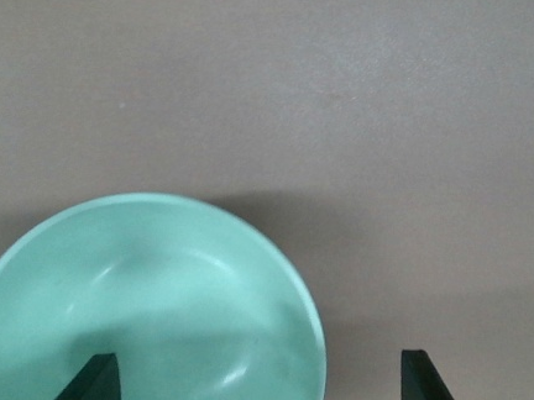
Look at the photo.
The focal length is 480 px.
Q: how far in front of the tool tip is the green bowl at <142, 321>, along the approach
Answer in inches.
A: Approx. 1.9 in.
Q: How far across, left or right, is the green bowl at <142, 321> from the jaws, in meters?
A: 0.055 m left, approximately.
